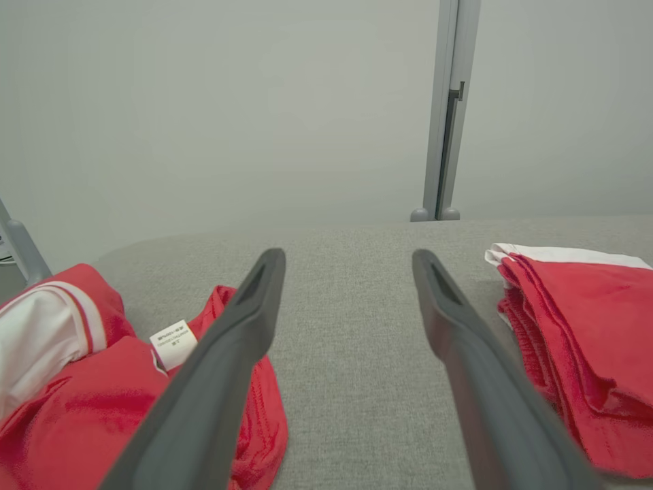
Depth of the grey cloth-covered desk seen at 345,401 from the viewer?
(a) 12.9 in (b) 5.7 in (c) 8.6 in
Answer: c
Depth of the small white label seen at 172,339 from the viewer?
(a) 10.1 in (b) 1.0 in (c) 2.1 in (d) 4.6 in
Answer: a
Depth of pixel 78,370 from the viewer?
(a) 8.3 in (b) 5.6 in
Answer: a
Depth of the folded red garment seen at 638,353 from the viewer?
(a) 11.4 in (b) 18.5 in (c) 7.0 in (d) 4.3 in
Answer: c
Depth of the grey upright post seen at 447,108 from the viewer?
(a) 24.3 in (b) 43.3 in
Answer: a
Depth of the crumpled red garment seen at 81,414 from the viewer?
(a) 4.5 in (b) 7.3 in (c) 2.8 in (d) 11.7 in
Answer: b
